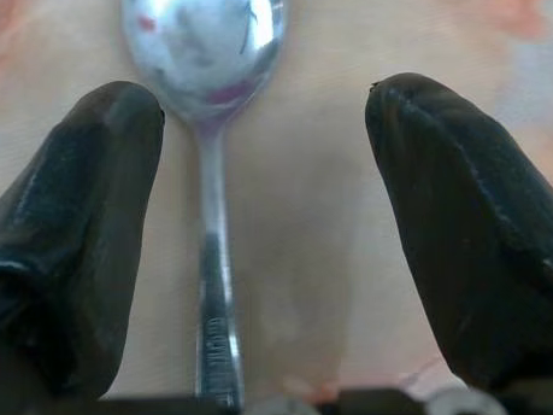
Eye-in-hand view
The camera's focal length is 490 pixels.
Prompt: What is the depth value of the point at (362,68) (mm)? Digits only.
Response: 131

Prompt: What is the depth value of the point at (543,28) (mm)? Digits only.
Response: 144

Prompt: What is the depth value of the point at (386,348) (mm)? Digits only.
Response: 107

Prompt: What is the depth value of the point at (330,233) (mm)? Digits only.
Response: 113

Prompt: What is the depth value of the point at (457,343) (mm)? Digits only.
Response: 70

